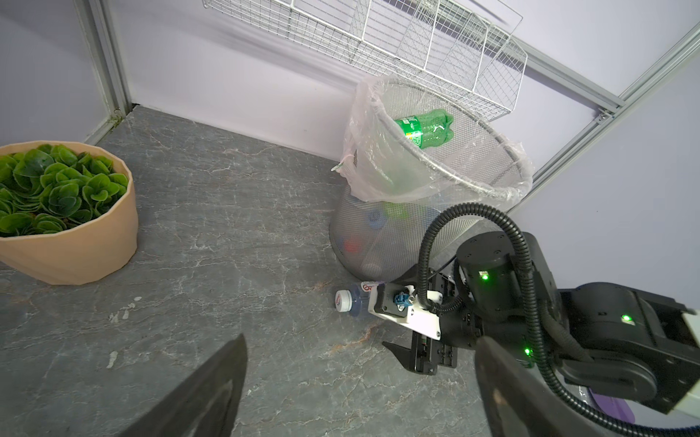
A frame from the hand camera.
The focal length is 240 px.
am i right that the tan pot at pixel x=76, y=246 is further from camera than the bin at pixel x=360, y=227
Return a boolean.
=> false
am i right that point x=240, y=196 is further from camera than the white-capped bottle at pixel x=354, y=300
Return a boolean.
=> true
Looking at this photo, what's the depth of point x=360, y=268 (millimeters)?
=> The depth is 468 millimeters.
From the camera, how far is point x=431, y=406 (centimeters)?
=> Close to 39.0 centimeters.
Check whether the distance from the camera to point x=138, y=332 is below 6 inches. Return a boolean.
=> false
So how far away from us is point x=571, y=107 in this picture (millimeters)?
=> I'd estimate 683 millimeters.
